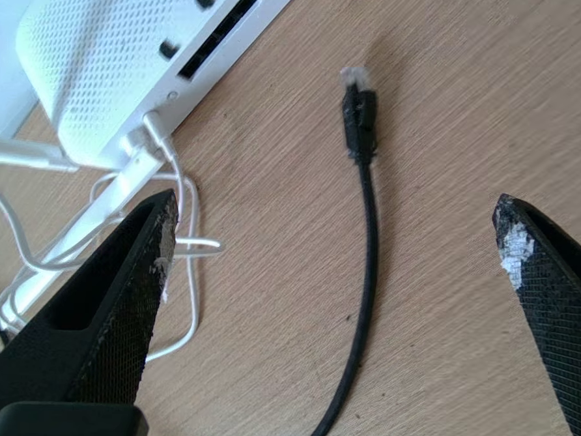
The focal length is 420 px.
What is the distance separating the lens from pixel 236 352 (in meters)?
0.22

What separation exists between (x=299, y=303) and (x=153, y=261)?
0.391 feet

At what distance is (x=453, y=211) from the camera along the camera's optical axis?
0.570ft

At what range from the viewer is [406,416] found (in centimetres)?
17.6

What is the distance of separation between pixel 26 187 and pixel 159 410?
196 mm

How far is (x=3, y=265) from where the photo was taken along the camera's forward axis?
0.33 m

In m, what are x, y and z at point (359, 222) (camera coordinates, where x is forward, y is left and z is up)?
(0.193, -0.031, -0.002)

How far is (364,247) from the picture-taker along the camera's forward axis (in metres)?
0.19

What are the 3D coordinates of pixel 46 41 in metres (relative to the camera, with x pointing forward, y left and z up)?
(0.256, 0.145, 0.105)

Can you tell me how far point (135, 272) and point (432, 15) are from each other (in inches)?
6.62

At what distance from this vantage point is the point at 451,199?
0.17m

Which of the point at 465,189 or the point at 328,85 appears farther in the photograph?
the point at 328,85

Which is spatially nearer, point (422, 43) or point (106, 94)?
point (422, 43)

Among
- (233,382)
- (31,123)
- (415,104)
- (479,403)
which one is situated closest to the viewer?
(479,403)

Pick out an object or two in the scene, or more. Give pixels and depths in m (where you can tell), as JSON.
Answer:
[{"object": "router", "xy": [124, 56], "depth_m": 0.223}, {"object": "ethernet cable", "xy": [372, 246]}]

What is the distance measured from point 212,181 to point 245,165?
23 mm

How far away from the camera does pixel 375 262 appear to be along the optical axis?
0.607 feet

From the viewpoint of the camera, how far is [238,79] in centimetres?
23.1
